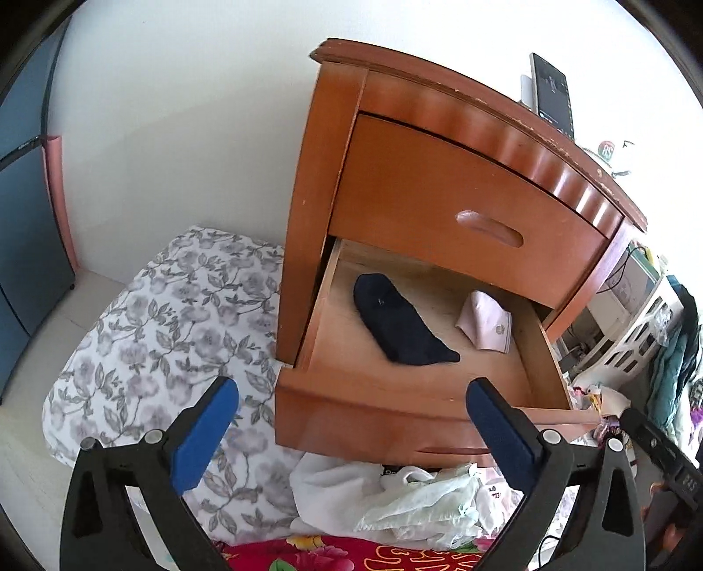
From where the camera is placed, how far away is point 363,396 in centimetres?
17.7

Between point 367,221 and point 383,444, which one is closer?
point 383,444

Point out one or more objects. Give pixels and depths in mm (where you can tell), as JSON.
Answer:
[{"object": "folded pale pink sock", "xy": [485, 325], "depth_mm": 368}, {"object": "floral sheet", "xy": [167, 333], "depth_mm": 442}, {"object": "red patterned cloth", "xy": [330, 556]}, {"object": "dark navy sock", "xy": [402, 323], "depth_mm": 356}, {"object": "wooden nightstand", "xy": [439, 145], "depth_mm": 229}]

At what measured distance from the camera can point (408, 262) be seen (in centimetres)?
44.7

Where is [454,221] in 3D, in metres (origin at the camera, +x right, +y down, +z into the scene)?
(0.119, -0.092, 0.282)

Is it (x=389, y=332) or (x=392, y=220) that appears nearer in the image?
(x=392, y=220)

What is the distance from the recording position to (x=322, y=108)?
0.21m

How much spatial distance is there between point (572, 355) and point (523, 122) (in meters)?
0.69

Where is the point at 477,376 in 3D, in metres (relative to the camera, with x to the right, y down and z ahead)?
(0.179, 0.105, 0.341)

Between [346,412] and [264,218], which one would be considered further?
[264,218]

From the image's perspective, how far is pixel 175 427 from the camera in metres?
0.07

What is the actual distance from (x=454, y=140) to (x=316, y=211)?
16.9cm

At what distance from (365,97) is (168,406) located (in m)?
0.50

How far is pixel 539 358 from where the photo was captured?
1.124 ft

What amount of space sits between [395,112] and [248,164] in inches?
21.04

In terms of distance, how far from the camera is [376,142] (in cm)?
23.6

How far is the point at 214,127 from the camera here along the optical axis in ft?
1.76

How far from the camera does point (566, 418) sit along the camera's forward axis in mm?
192
